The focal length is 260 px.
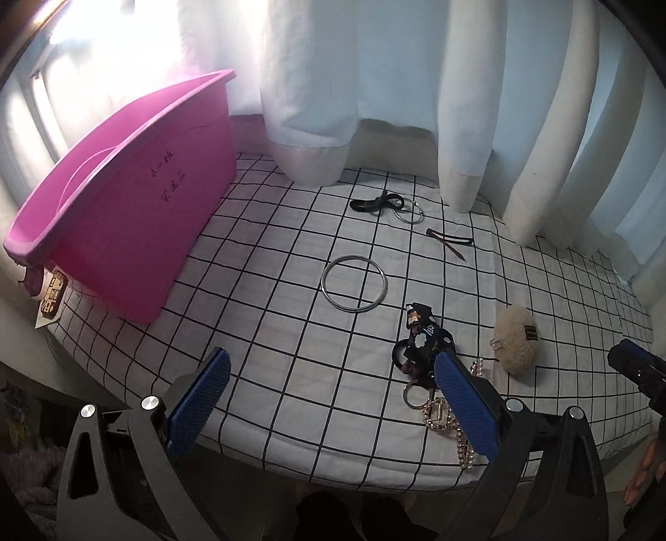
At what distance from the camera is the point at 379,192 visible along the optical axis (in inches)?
14.40

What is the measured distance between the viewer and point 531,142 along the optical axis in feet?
0.801

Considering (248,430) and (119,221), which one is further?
(248,430)

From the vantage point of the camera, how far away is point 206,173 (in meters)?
0.291

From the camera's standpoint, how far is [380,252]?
304mm

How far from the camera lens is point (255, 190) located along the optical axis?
0.365 meters

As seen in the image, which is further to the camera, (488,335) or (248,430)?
(488,335)

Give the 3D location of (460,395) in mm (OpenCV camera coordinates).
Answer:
(48, 44, 80)

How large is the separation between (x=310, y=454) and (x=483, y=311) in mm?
240

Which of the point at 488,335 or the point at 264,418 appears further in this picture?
the point at 488,335

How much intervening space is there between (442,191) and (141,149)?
386mm

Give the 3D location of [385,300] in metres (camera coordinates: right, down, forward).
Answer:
(0.056, 0.025, 0.270)

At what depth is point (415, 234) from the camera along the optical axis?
322 mm

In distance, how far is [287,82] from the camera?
242 millimetres

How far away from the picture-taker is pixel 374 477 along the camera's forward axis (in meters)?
0.176

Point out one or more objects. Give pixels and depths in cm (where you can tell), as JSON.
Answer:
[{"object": "pink tub", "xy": [125, 200], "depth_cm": 16.1}, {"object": "fluffy beige clip", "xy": [518, 339], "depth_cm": 20.1}, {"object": "hairpin", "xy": [447, 242], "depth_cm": 31.5}, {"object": "silver bangle", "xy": [354, 288]}, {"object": "small patterned card", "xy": [52, 298]}, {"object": "black patterned scrunchie", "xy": [423, 337], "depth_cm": 21.6}]

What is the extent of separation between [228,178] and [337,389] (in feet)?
1.133

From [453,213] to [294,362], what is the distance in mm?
304
